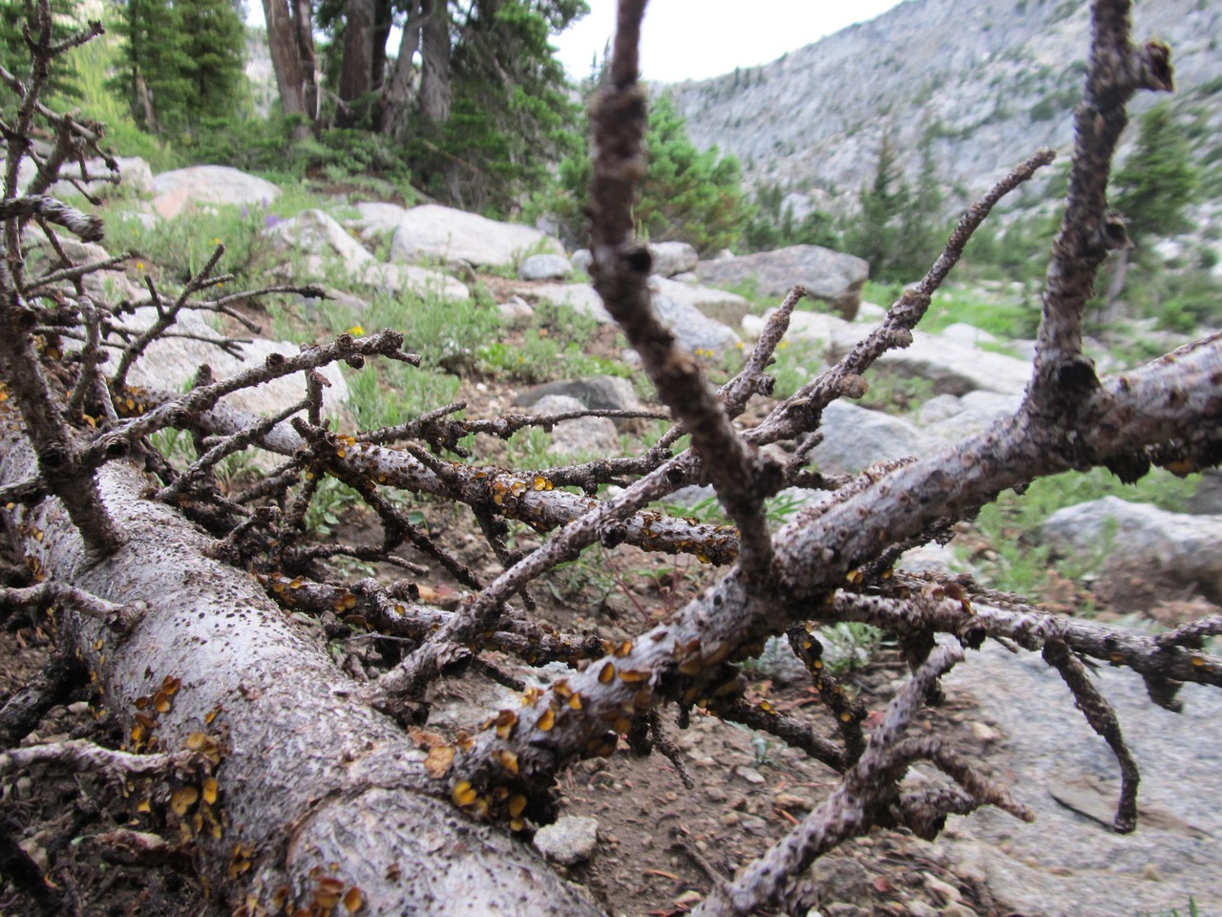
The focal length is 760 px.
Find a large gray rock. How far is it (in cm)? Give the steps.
Location: (664, 307)
Opposite edges: (536, 287), (738, 336)
Apparent size = √((738 − 536)² + (336 − 287)²) = 208 px
Physical size ≈ 116.2 cm
Distance = focal length × physical size / apparent size = 760 × 116.2 / 208 = 424.6 cm
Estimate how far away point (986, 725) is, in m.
1.890
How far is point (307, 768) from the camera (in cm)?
125.1
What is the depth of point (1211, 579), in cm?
240.6
